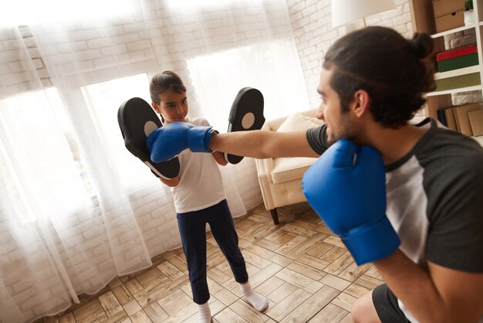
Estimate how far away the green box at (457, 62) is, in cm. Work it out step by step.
Edge pixels: (437, 67), (478, 58)
True size ≈ 28.4 cm
Size in the image = √((478 - 437)² + (67 - 58)²) = 42 px
Focal length ≈ 320 px
Depth = focal length × true size / size in the image = 320 × 28.4 / 42 = 216.4 cm
